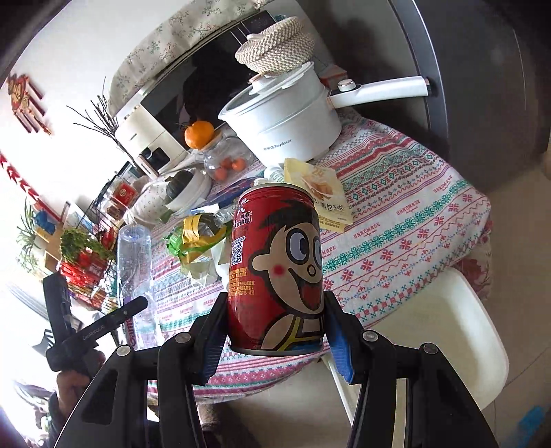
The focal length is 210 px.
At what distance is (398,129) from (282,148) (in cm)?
40.2

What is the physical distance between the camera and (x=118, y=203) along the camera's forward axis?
759 millimetres

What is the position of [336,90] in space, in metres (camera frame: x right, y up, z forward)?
(0.118, 0.304, 0.332)

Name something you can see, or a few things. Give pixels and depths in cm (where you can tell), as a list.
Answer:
- white chair [448,338]: 22.0 cm
- bottle [134,255]
- red drink can [276,269]: 9.4 cm

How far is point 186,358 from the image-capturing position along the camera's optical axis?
6.5 centimetres

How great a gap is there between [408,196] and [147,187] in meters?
0.884

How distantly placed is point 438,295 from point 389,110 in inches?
20.80

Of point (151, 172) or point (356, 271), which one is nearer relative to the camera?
point (356, 271)

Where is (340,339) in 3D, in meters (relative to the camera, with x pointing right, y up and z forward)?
(0.026, -0.040, 0.078)

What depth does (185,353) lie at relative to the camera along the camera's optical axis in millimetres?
66

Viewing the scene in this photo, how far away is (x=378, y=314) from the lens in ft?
0.690

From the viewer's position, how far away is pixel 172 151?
0.669 m

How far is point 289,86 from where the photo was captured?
276 millimetres

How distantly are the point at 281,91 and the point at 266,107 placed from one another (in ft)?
0.128

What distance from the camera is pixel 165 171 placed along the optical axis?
69.9 centimetres

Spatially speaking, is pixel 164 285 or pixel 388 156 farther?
pixel 164 285

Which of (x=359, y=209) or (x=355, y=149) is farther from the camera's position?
(x=355, y=149)

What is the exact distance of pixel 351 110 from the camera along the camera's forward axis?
0.502 m
